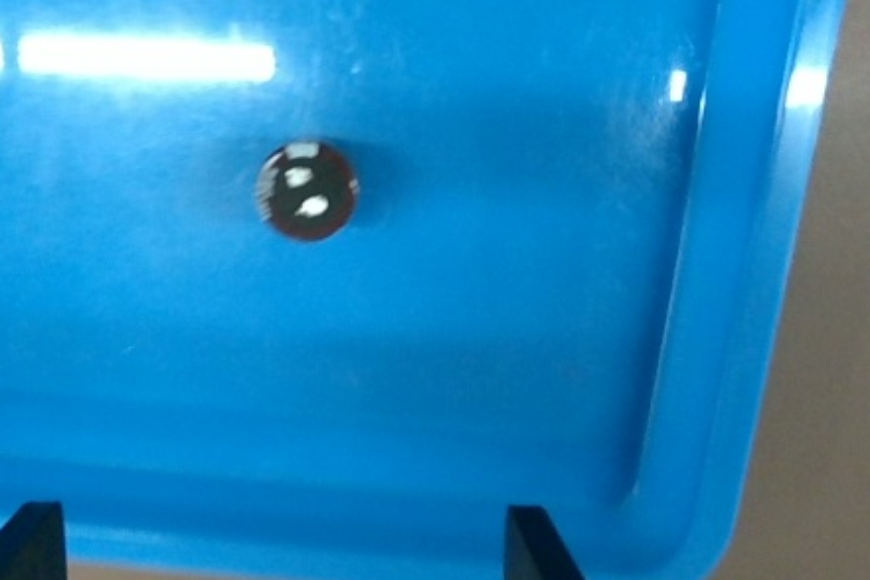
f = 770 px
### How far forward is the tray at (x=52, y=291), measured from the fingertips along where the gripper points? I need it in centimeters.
12.6

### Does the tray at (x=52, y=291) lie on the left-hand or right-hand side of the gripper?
left

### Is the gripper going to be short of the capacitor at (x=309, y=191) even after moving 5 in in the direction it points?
no

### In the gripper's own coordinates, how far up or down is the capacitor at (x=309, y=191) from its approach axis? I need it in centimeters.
up 7.7

